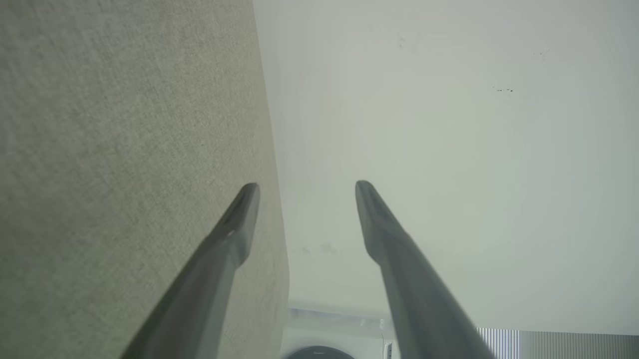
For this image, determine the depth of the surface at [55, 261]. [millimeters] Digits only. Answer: 96
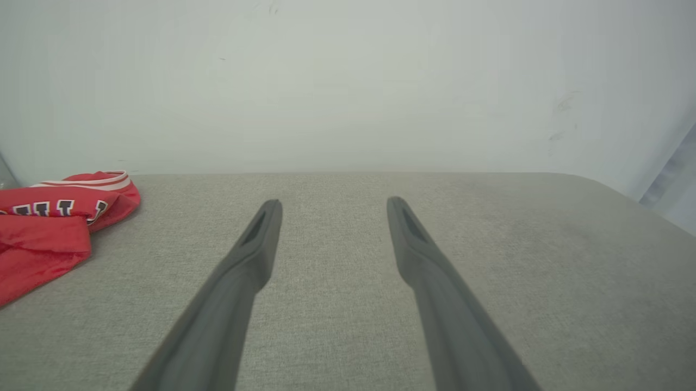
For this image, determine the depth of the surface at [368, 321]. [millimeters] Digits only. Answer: 228
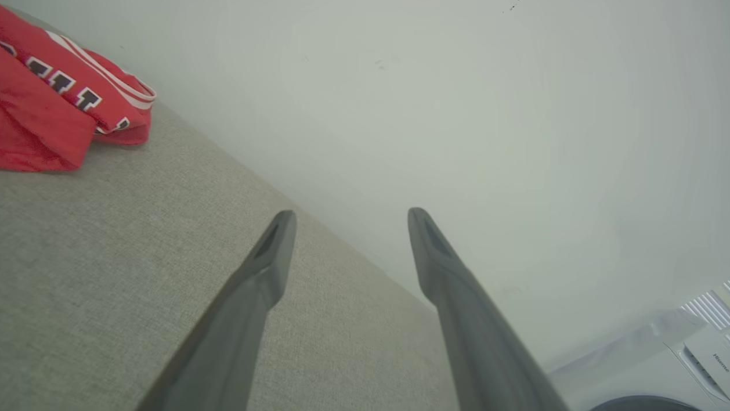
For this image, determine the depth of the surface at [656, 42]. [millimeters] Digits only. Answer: 552
